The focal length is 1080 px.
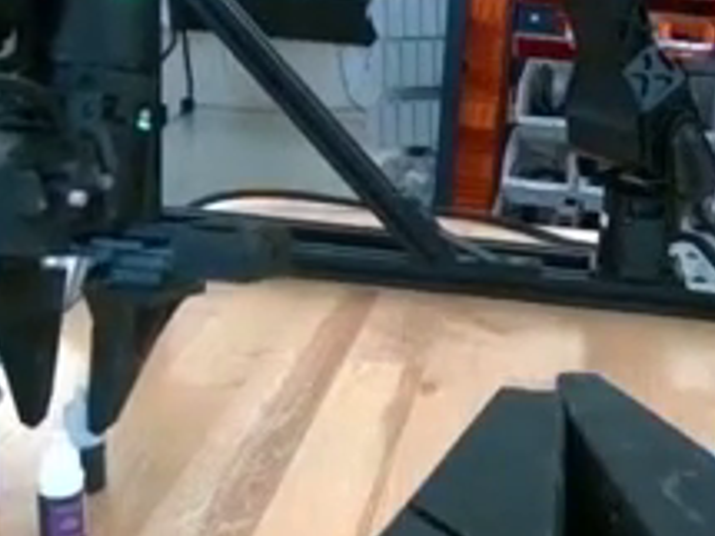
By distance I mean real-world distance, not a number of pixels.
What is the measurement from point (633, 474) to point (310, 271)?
68.3 centimetres

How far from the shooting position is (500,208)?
8.031 feet

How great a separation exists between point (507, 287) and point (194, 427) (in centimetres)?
26.8

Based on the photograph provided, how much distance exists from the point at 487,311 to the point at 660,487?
642 mm

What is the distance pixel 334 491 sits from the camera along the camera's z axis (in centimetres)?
50.1

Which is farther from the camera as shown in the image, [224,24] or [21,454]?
[224,24]

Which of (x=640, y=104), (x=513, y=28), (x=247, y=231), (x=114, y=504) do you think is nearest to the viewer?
(x=247, y=231)

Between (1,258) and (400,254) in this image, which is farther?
(400,254)

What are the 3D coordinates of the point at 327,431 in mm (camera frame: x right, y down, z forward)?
(-14, 82, 551)

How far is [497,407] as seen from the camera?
0.098m

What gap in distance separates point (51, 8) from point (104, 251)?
9.8cm

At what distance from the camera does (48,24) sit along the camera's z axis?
43.3 cm

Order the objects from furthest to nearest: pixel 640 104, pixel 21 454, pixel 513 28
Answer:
1. pixel 513 28
2. pixel 640 104
3. pixel 21 454

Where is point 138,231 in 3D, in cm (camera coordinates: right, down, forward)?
(-8.7, -1.5, 44.5)

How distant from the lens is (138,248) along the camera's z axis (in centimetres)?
44.1

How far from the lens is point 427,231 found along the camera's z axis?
2.455 feet

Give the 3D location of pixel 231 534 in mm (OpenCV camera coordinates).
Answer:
(-52, 111, 464)

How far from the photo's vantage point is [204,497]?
1.613 ft

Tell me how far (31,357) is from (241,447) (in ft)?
0.376

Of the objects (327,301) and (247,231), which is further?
(327,301)

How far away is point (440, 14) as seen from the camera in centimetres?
257.9

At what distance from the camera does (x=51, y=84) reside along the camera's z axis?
431 mm

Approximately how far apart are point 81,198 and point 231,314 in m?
0.281
